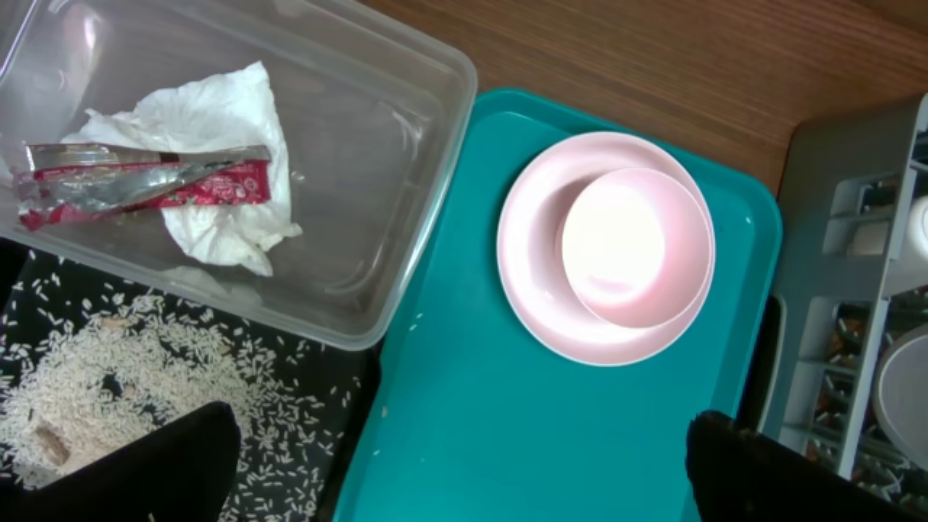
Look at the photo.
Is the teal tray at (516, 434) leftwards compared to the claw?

no

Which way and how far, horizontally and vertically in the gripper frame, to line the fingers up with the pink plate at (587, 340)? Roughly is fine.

Move the gripper 10 centimetres right and 15 centimetres down.

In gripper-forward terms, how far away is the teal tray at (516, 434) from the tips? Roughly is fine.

Around 21 centimetres forward.

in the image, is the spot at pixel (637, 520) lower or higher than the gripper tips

The spot at pixel (637, 520) is lower in the image.

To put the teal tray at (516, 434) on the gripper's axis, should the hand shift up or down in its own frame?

For pointing at the teal tray at (516, 434), the required vertical shift in the gripper's own frame is down.

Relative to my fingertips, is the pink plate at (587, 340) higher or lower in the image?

The pink plate at (587, 340) is higher in the image.

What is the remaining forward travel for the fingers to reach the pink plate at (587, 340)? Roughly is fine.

Around 24 centimetres forward.

